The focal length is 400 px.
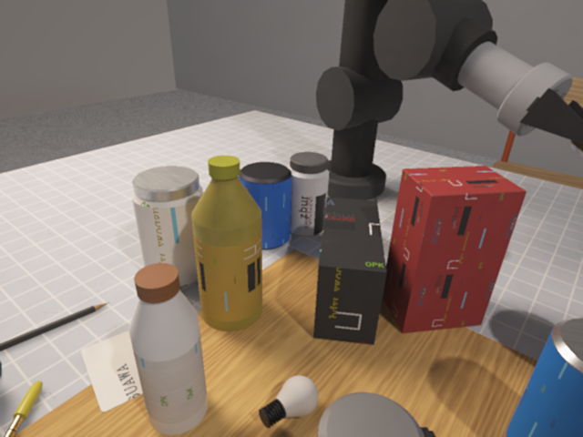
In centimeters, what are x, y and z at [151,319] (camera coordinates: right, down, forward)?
(-9.8, 7.0, 28.1)

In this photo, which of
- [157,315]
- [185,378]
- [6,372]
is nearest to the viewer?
[157,315]

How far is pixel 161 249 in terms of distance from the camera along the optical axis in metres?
0.465

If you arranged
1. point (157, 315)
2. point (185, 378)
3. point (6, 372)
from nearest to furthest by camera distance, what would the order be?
point (157, 315) → point (185, 378) → point (6, 372)

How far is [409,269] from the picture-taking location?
0.412 meters

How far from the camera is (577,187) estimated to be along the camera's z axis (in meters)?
1.613

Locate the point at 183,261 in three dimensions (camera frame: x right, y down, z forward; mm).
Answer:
(-129, 52, 479)

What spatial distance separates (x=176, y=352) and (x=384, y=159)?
736 mm

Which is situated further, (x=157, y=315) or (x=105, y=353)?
(x=105, y=353)

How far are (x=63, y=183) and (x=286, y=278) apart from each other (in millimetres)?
510

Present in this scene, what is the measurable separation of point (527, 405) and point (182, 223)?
364 mm

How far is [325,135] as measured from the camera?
42.39 inches

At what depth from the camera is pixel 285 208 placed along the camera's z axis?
0.559 metres

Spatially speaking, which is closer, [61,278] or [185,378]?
[185,378]

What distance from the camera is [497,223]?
38.6cm

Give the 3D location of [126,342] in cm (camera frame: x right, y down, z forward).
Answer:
(-17.1, 12.9, 41.6)

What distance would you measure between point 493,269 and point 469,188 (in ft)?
0.328

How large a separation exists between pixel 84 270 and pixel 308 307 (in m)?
0.297

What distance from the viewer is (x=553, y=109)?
1.280ft

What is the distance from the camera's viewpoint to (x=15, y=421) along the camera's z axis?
32.9cm

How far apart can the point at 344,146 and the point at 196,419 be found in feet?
1.667

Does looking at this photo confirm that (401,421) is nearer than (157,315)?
Yes

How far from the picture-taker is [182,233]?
1.516ft
